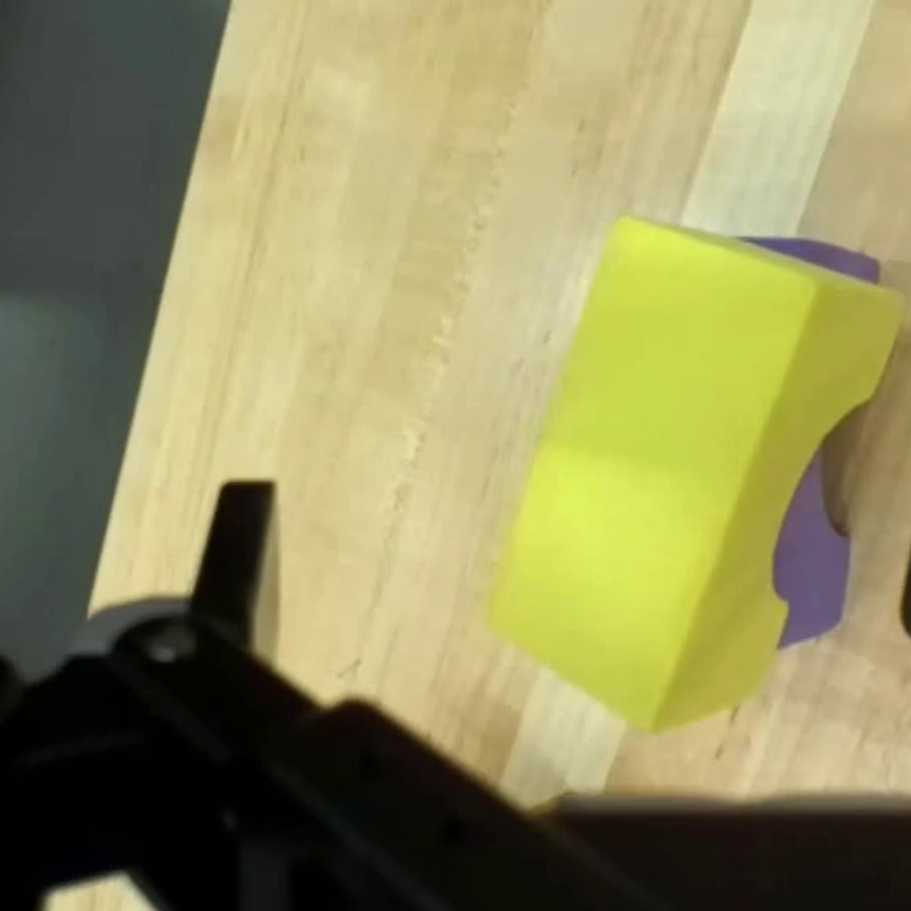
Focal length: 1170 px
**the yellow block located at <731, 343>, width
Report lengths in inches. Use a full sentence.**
The real width of the yellow block located at <731, 343> is roughly 1.6 inches.

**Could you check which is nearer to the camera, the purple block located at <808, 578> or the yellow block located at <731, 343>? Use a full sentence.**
Between the yellow block located at <731, 343> and the purple block located at <808, 578>, the nearer to the camera turns out to be the yellow block.

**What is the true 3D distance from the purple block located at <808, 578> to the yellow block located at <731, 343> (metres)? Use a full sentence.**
Going straight from the purple block located at <808, 578> to the yellow block located at <731, 343> covers 0.063 metres.

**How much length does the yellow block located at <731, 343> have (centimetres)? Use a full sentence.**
The length of the yellow block located at <731, 343> is about 7.8 centimetres.

